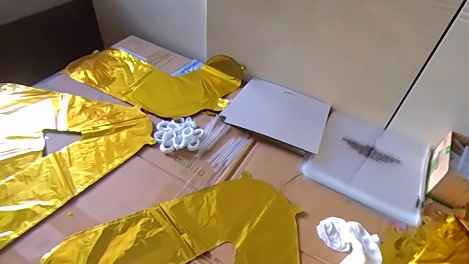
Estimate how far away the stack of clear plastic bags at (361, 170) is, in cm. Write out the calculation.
Endpoints: (303, 164), (421, 220)
Actual size ≈ 25.8 cm
Apparent size = √((421 - 303)² + (220 - 164)²) = 131 px
Focal length ≈ 300 px
Distance from the camera = focal length · actual size / apparent size = 300 · 25.8 / 131 = 59.1 cm
